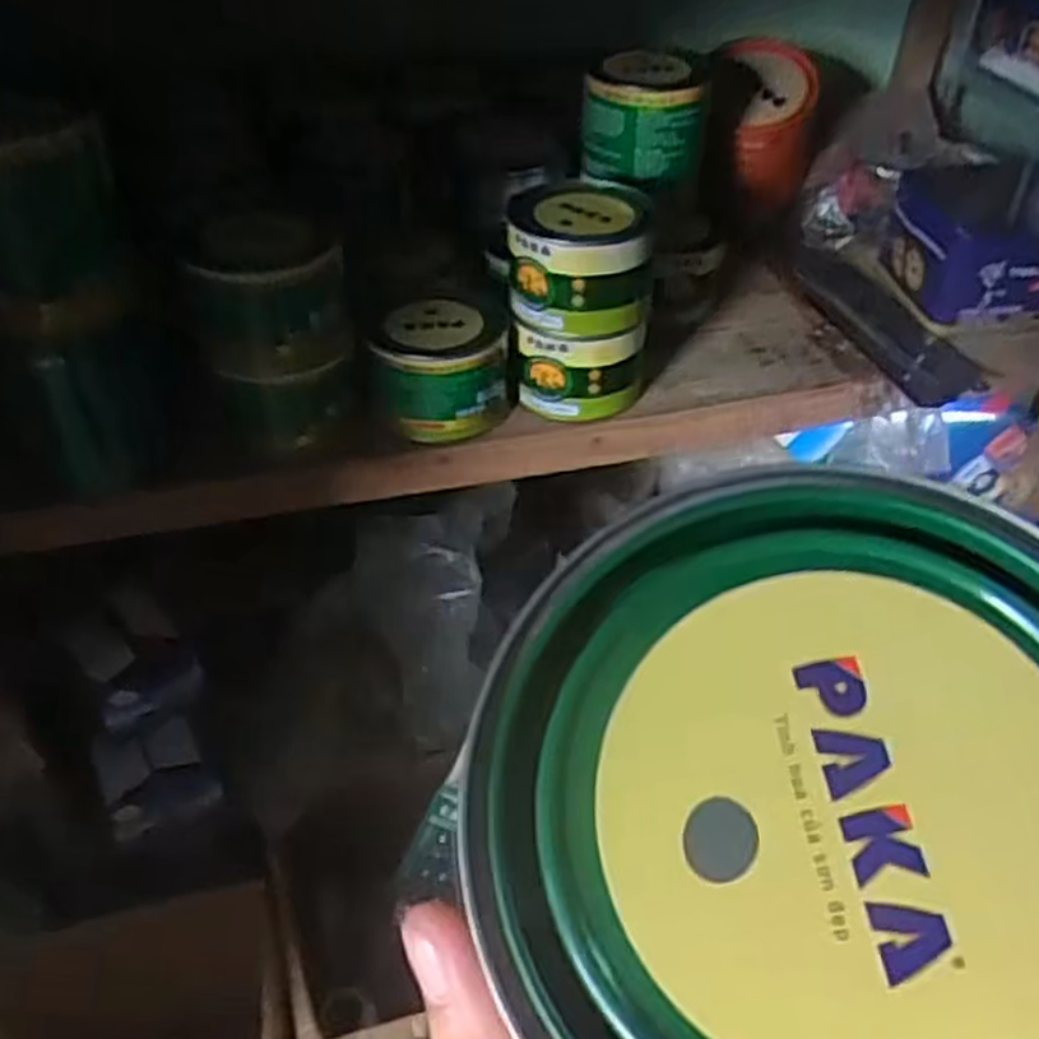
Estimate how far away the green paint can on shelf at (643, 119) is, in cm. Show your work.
Edge pixels: (643, 49), (644, 191)
Physical size ≈ 11.5 cm
Size in the image = sqrt((644 - 643)^2 + (191 - 49)^2) = 142 px
Focal length ≈ 950 px
Depth = focal length * physical size / size in the image = 950 * 11.5 / 142 = 76.9 cm
